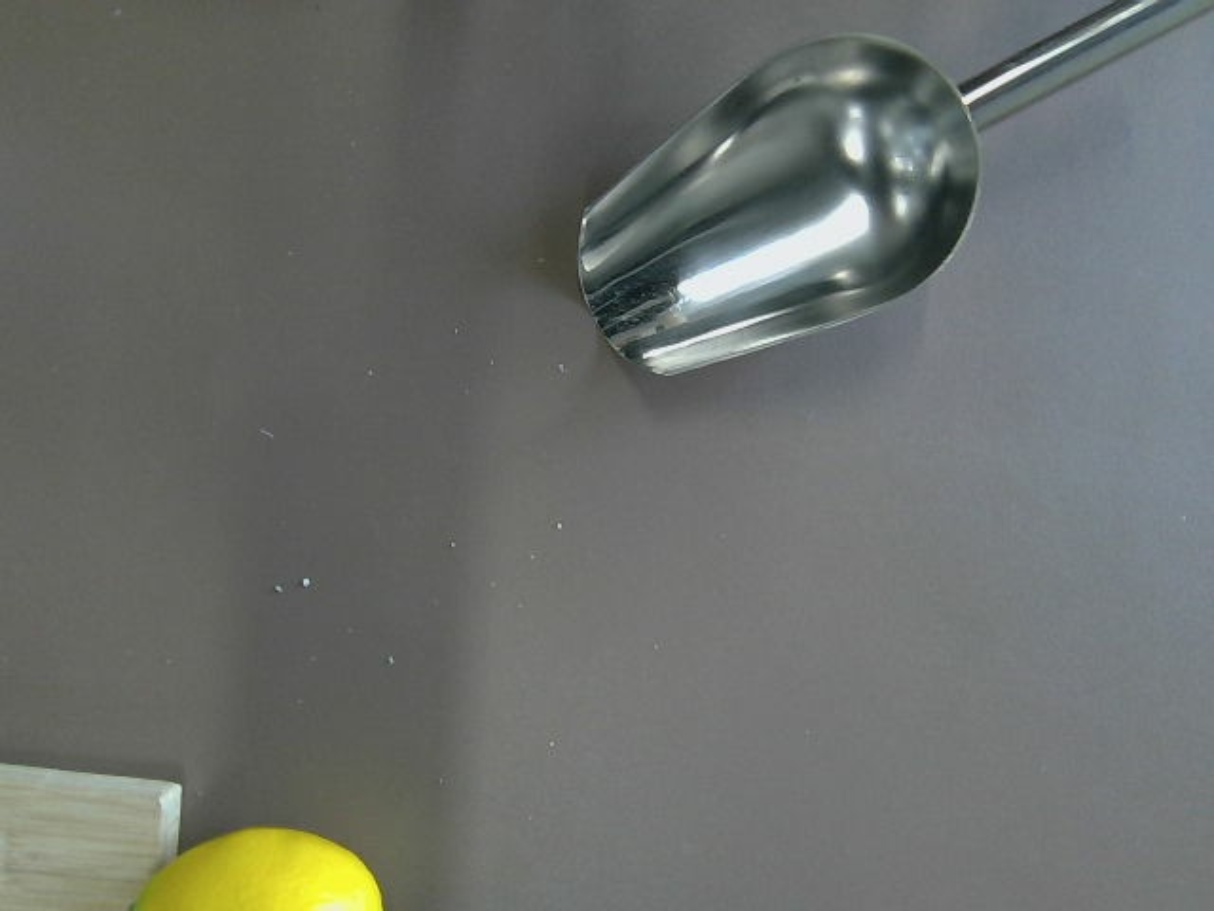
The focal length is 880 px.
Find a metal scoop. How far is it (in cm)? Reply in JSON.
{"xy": [816, 190], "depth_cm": 32.3}
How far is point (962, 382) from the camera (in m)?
0.353
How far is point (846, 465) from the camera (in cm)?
35.3
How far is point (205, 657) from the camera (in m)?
0.349
